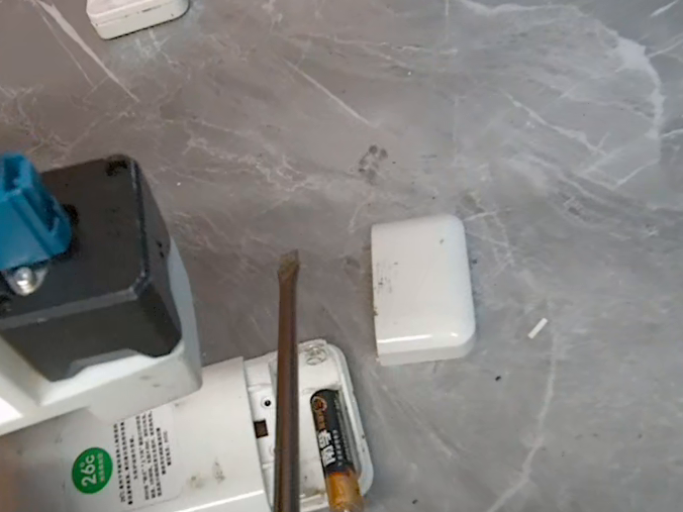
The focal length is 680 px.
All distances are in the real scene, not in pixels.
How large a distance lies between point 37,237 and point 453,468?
6.09 inches

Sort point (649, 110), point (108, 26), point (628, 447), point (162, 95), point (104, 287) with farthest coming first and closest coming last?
1. point (108, 26)
2. point (162, 95)
3. point (649, 110)
4. point (628, 447)
5. point (104, 287)

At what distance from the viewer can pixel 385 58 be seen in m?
0.331

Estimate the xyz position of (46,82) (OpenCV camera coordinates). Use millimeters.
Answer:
(-167, -90, 382)

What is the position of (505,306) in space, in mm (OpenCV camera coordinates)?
(57, 18, 249)

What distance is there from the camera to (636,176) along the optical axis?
0.268 metres

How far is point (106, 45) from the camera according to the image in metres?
0.387

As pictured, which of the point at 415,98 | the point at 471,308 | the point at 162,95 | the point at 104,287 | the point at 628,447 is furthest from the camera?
the point at 162,95

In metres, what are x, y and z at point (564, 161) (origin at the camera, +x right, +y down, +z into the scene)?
(0.084, -0.033, 0.278)

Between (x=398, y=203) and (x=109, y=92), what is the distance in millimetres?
178

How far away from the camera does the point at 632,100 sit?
0.288m

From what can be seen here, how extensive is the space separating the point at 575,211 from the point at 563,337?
50 millimetres

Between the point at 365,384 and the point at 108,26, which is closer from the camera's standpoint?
the point at 365,384

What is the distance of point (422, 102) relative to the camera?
1.021ft

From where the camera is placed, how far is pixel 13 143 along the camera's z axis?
14.14 inches

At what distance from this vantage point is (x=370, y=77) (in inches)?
12.87

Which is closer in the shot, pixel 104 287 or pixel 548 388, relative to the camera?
pixel 104 287

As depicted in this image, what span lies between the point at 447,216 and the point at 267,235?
0.248 feet

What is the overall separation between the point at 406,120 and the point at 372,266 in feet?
0.233

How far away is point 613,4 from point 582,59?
3.2 cm

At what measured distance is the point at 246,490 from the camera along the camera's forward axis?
21.1 centimetres

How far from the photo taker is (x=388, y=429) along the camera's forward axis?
232 mm

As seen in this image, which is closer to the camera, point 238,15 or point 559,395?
point 559,395
